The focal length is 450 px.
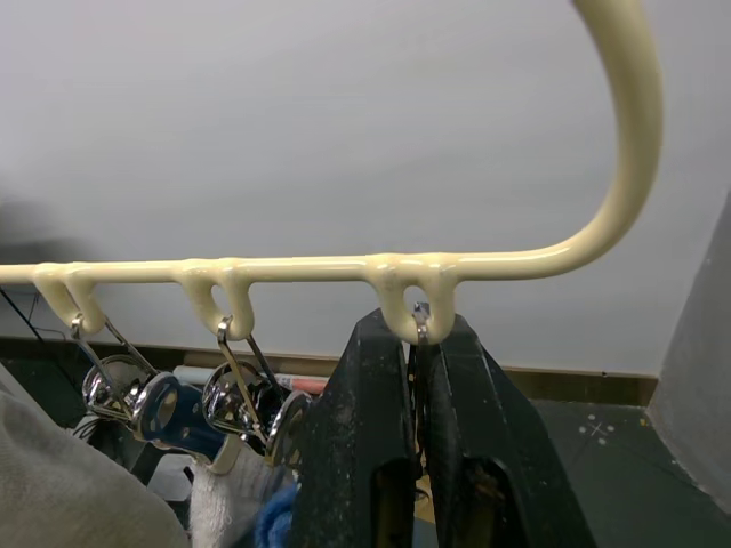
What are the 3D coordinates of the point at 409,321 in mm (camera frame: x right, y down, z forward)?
(8, 9, 80)

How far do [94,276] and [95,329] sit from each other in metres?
0.015

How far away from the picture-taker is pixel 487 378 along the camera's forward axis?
71 mm

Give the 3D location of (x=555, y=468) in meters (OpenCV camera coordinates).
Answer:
(0.026, 0.027, 0.060)

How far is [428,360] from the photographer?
0.268ft

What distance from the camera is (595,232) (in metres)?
0.069

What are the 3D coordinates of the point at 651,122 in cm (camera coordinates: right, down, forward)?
(4.0, -2.1, 6.2)

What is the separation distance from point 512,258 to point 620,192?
0.062 ft

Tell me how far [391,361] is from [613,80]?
54mm

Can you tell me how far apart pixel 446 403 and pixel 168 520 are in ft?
0.860

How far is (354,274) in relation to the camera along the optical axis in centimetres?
7.9

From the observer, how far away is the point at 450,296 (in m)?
0.076

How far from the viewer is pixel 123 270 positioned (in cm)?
9.8

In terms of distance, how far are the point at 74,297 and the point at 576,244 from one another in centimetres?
10.9

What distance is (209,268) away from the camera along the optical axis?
0.292 ft

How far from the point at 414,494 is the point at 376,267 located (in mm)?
36

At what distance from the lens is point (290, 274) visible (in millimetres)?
84

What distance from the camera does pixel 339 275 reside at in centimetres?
8.1
